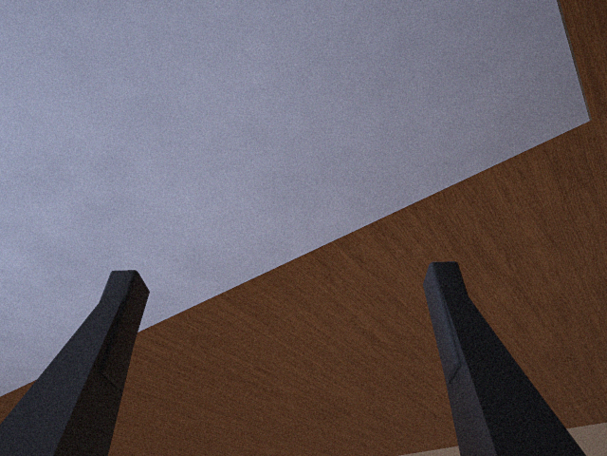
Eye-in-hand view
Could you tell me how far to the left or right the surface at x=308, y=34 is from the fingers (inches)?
Right by 0.4 inches.
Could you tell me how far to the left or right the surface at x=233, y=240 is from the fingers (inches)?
Left by 2.5 inches.
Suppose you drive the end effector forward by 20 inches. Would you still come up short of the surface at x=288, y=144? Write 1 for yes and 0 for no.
0
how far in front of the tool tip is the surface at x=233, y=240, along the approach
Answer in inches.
7.4 inches.
